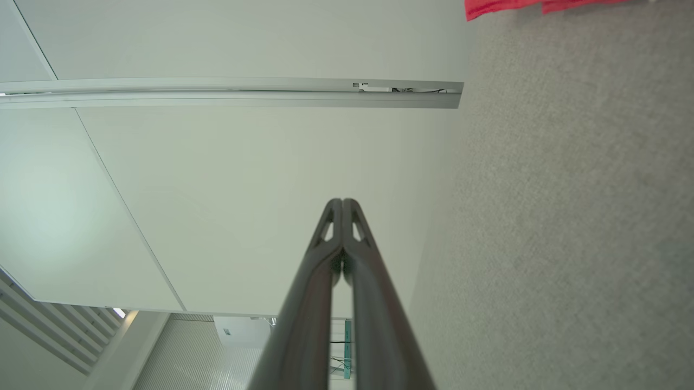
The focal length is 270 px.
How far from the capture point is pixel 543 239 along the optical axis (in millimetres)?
177

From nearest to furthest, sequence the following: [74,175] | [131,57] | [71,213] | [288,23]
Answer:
[288,23]
[131,57]
[74,175]
[71,213]

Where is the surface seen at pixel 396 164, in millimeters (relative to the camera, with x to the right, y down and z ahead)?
(141, -75, 749)

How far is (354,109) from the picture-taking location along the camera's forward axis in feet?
2.177

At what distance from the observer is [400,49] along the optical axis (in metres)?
0.577

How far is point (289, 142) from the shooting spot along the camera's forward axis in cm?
73.0

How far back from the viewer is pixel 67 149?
2.609 feet

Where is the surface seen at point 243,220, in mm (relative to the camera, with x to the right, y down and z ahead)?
(-353, 101, 915)

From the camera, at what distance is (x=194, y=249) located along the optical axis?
1028 mm

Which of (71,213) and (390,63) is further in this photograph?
(71,213)

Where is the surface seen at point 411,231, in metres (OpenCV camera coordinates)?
(0.222, 0.133, 0.891)

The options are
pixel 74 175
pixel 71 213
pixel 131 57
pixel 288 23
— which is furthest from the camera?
pixel 71 213

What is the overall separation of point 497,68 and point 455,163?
0.127 m

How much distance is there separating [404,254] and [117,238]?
3.674 feet

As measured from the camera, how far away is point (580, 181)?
0.489ft

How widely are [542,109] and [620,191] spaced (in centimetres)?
8.0

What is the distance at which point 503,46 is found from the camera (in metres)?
0.236

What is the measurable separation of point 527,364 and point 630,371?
81mm

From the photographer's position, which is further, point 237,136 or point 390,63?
point 237,136

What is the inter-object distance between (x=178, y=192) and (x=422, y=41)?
84.2 centimetres

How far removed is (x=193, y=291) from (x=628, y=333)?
1414mm

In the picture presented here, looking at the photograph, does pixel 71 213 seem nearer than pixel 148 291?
Yes

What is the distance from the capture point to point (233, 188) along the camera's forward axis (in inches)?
33.05
